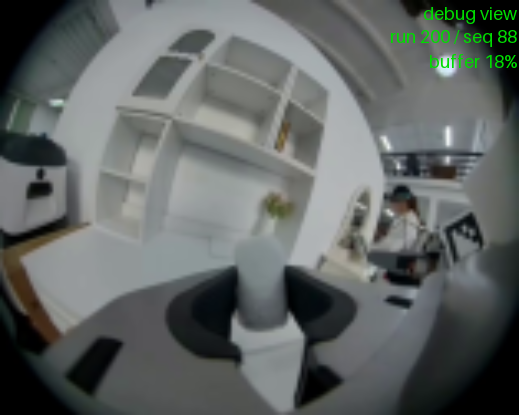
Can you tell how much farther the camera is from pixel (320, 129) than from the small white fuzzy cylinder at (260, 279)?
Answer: 49.5 cm
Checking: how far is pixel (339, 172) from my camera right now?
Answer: 99.7 cm
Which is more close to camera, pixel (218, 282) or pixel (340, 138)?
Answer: pixel (218, 282)
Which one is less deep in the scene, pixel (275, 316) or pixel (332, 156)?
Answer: pixel (275, 316)
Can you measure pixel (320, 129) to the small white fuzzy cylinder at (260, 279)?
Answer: 79.0 cm
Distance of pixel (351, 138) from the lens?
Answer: 100.8 cm
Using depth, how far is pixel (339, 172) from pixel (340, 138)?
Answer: 34.8 cm
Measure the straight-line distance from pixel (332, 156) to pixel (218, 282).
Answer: 119.8 cm
